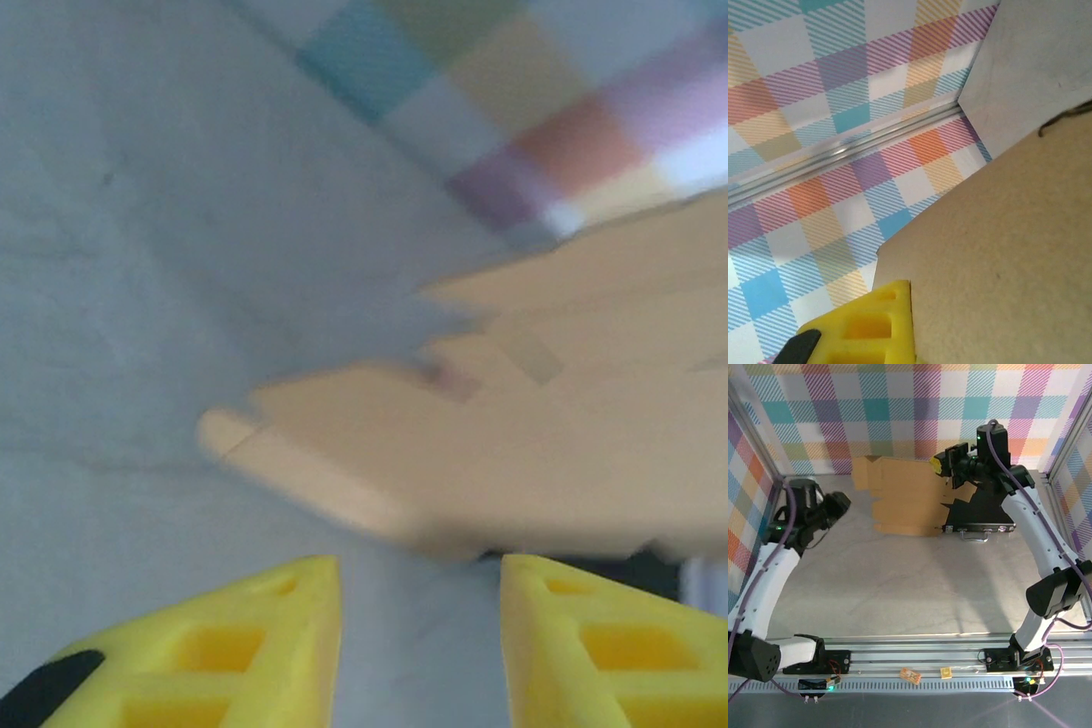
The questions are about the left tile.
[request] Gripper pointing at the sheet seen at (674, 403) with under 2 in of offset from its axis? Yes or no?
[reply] no
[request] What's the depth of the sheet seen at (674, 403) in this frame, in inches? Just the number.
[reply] 9
